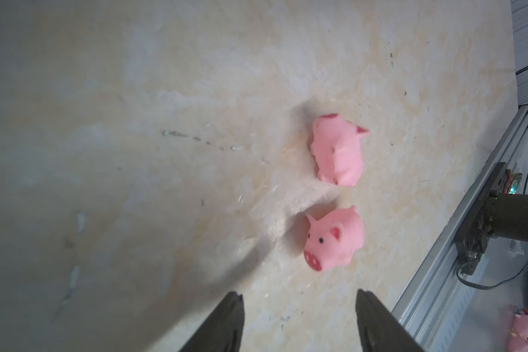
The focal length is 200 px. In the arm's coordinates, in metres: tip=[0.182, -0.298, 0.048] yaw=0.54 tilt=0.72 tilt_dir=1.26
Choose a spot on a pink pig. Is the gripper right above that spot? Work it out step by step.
Pink pig: at (336, 236)
Going straight down, the gripper lands at: (262, 267)
Gap right in the image ≈ 0.034 m
Gap up in the image ≈ 0.019 m
Image right, in the arm's axes = (cos(yaw), sin(yaw)) = (cos(0.54), sin(0.54)) = (0.858, 0.514)
Image up, in the arm's axes = (-sin(yaw), cos(yaw)) = (-0.514, 0.858)
Move = gap right * image right + gap up * image up = 0.034 * (0.858, 0.514) + 0.019 * (-0.514, 0.858) = (0.019, 0.034) m
Goal = tip + move = (0.182, -0.298) + (0.019, 0.034) = (0.201, -0.264) m
Length of the move = sqrt(0.019^2 + 0.034^2) = 0.039 m
Lined up (within 0.02 m)? 0.039 >= 0.02, so no
